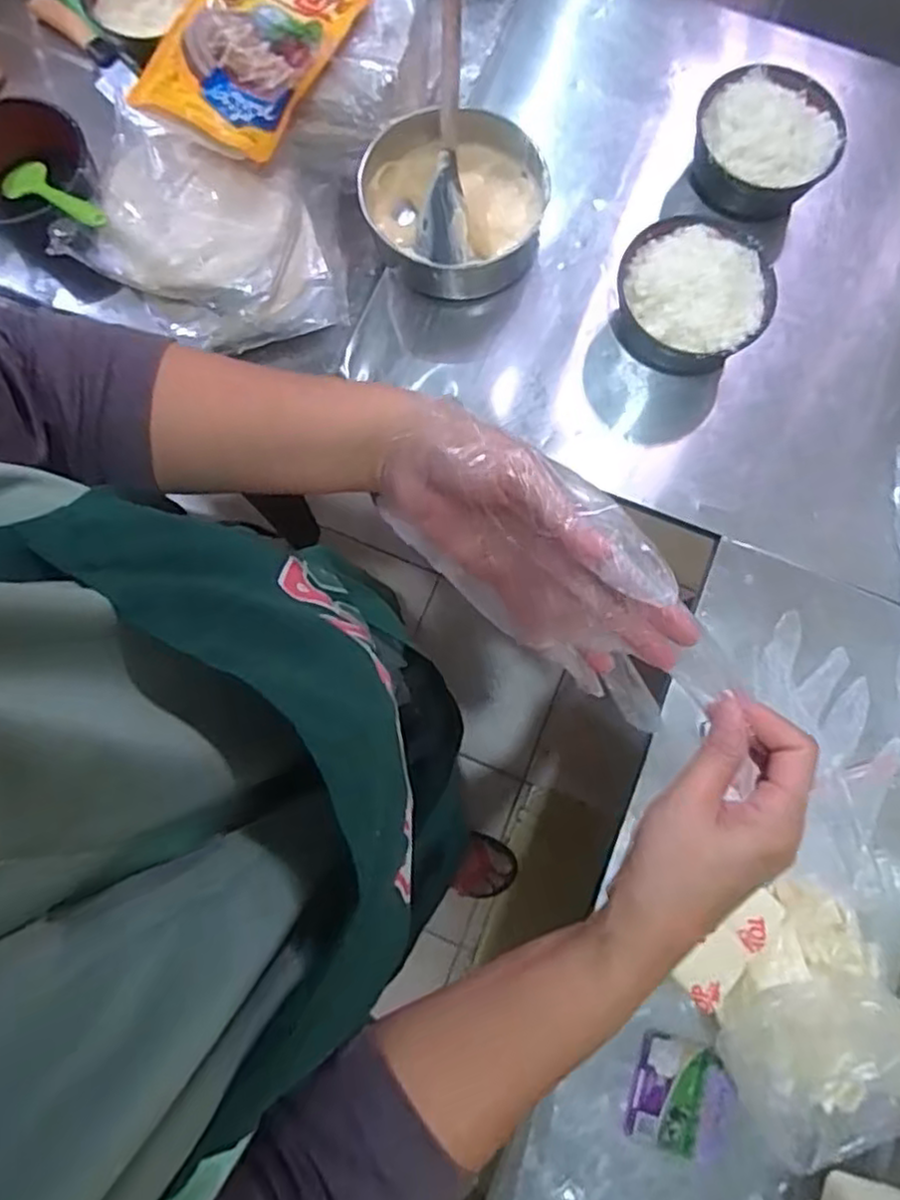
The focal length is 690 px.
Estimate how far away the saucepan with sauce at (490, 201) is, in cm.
67.8
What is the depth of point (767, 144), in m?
0.660
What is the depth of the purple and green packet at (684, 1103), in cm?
53.6
